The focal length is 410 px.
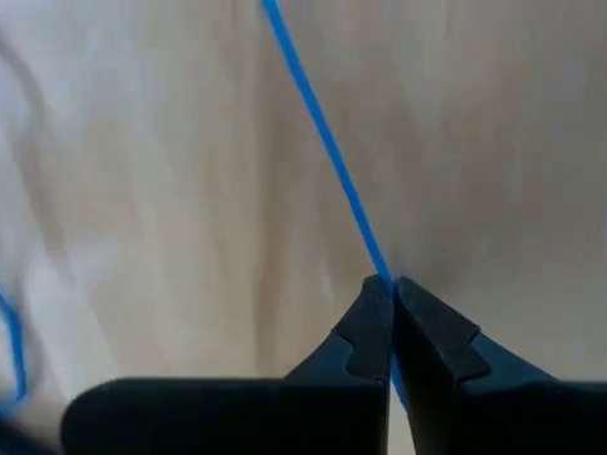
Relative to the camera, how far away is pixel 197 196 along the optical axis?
5.51 inches

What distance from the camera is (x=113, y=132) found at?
14.4 cm

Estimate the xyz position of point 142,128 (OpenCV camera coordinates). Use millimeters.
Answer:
(-52, -32, 138)

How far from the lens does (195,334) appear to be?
16.9 cm

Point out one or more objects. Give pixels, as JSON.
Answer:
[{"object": "cord", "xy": [329, 143]}]

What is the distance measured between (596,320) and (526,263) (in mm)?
24

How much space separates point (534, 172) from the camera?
0.093 m

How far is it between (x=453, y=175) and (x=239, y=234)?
0.072 meters

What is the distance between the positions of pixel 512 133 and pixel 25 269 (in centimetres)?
21.1

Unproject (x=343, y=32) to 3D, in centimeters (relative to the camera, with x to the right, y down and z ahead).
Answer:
(1.0, -4.8, 10.0)

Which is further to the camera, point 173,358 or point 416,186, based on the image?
point 173,358

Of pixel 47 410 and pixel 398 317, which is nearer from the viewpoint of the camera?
pixel 398 317

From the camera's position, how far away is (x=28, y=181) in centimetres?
17.3

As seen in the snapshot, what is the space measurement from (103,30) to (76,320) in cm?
13.3

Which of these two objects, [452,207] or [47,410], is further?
[47,410]

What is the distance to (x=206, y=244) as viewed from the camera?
5.78 inches

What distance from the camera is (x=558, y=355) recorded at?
0.108 meters

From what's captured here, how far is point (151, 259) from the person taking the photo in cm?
16.2
